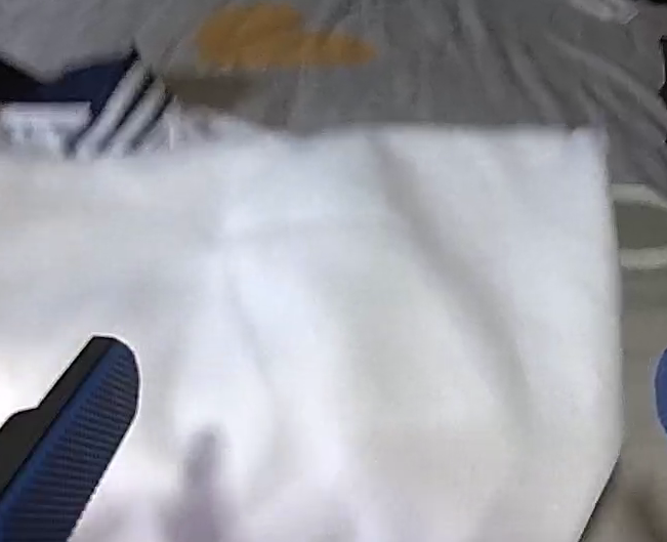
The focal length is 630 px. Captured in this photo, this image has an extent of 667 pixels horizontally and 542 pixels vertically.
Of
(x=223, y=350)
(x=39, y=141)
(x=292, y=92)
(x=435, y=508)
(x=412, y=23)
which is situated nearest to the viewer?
(x=435, y=508)

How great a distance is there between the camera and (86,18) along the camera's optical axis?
459 mm

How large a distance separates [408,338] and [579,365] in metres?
0.045

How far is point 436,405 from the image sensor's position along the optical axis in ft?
0.485

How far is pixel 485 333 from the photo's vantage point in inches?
6.32

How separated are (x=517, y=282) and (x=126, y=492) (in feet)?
0.391

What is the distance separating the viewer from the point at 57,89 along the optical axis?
350mm

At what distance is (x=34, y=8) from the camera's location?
1.596 feet

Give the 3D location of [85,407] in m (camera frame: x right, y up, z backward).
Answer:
(-0.041, -0.024, -0.098)

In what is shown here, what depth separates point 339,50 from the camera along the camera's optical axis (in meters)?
0.415

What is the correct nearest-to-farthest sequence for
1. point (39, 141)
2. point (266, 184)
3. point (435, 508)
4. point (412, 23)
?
point (435, 508), point (266, 184), point (39, 141), point (412, 23)

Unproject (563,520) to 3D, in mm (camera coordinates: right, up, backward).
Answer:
(51, -60, -132)

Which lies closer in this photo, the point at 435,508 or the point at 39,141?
the point at 435,508

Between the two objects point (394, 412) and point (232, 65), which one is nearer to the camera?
point (394, 412)

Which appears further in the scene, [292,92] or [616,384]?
[292,92]

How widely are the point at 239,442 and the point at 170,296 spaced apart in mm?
59

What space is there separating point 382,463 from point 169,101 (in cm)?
25.3

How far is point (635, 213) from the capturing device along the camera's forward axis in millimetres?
280

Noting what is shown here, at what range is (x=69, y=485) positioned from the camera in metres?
0.091

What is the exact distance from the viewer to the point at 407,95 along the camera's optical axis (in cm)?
36.7

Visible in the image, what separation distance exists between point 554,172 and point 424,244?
0.054m

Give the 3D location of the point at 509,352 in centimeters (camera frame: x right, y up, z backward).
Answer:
(4.4, -2.2, -15.7)

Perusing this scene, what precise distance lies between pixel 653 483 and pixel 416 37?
352 millimetres
